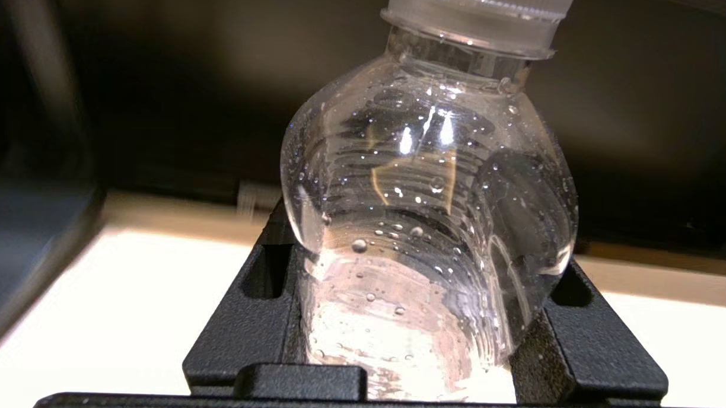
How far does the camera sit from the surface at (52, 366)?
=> 7 inches
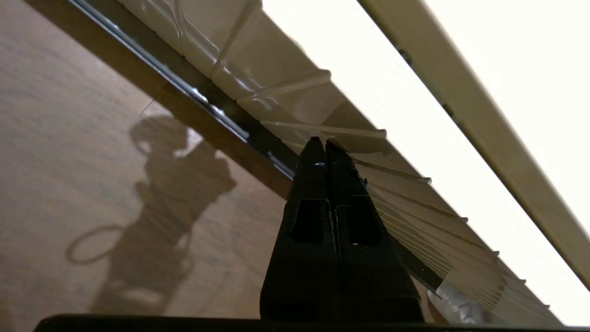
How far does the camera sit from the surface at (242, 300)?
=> 21 inches
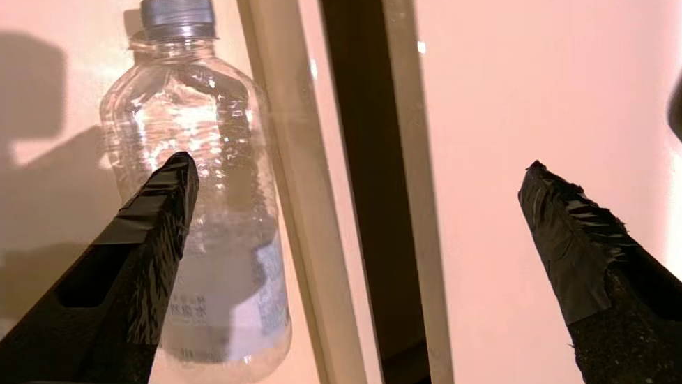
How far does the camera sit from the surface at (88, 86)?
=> 8 inches
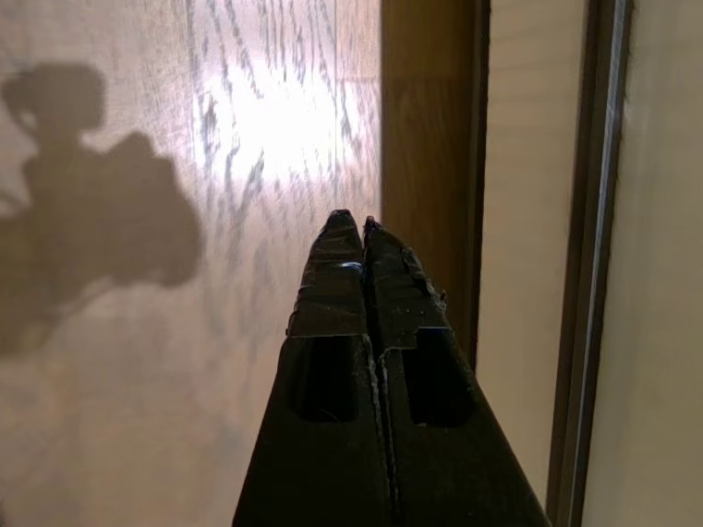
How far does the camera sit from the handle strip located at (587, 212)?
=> 13 inches
